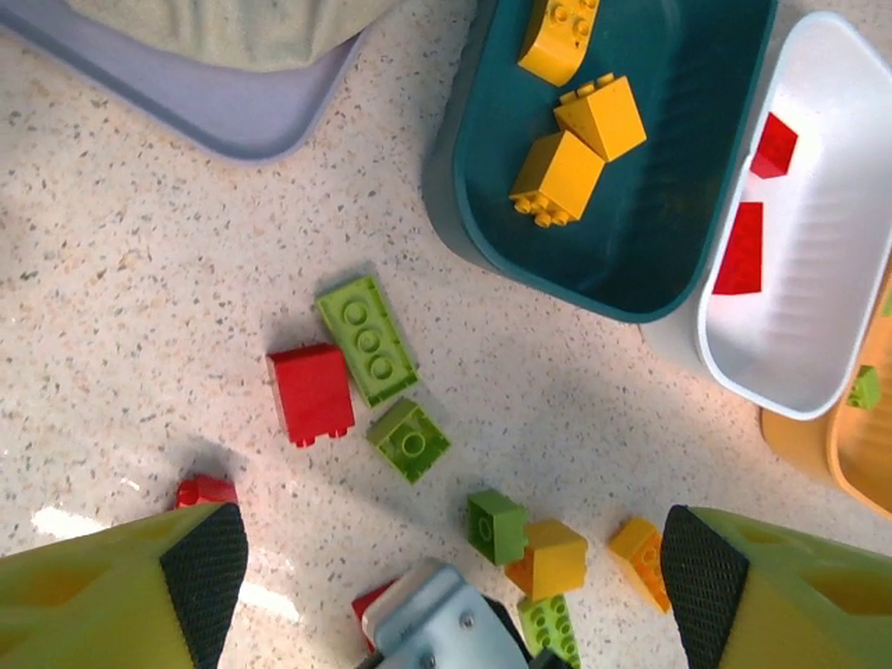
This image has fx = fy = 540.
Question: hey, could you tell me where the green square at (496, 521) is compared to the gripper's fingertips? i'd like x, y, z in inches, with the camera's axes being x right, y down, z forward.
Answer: (1.1, 2.8, 8.2)

